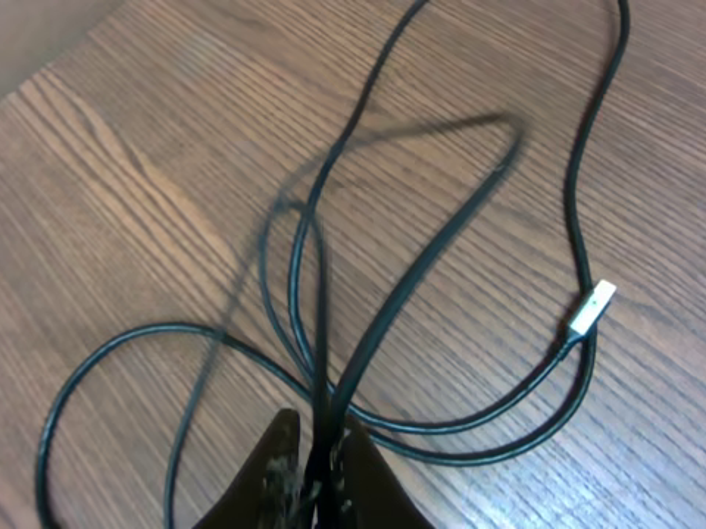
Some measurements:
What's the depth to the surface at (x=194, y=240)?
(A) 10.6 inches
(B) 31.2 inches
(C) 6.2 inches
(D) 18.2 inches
A

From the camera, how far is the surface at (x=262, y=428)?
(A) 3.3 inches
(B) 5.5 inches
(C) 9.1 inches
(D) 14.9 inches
C

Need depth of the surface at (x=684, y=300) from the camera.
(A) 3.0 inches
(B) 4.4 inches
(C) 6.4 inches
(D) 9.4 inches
D

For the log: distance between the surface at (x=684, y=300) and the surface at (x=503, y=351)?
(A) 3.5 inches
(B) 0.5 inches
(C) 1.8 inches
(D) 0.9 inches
A

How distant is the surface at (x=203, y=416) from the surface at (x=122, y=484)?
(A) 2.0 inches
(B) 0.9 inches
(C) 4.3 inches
A

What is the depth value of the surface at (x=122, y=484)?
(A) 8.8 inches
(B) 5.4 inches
A

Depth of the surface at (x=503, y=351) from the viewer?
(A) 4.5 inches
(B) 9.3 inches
B

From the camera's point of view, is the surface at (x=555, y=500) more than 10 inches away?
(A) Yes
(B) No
B

